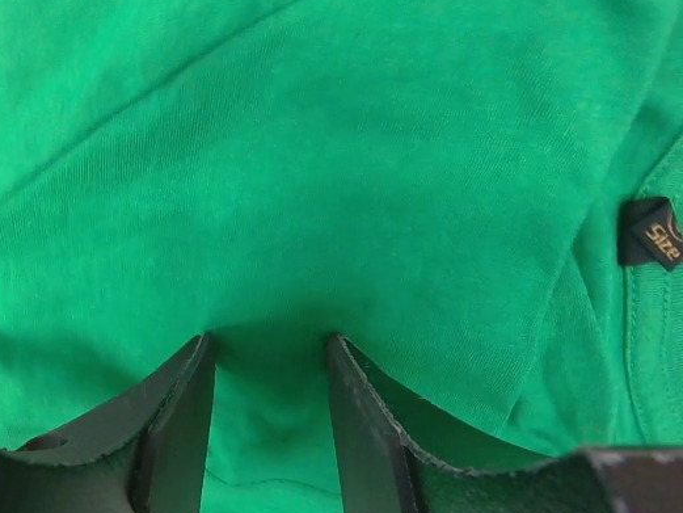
Input: Which side, left or right, should the arm veer to avoid clipping the small black label at x=649, y=231?
Output: left
Input: The green t-shirt at x=110, y=160 would linger in the frame longest under a pan in which direction, left or right?
Output: left
